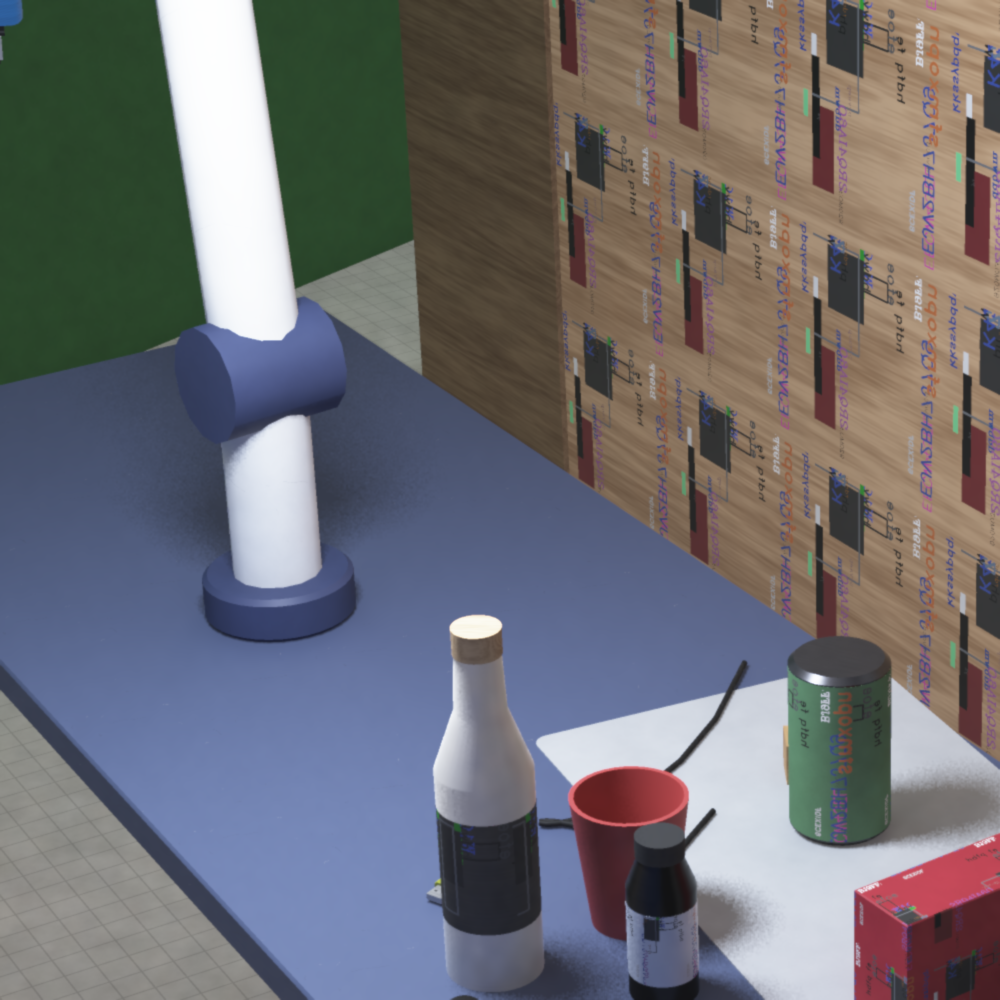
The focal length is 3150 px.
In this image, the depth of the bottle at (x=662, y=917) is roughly 1.8 metres.
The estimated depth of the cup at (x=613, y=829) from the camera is 1.9 metres.
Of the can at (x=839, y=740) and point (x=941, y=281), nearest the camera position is the can at (x=839, y=740).
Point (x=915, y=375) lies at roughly 2.6 metres from the camera.
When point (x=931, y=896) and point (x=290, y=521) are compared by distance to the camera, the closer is point (x=931, y=896).
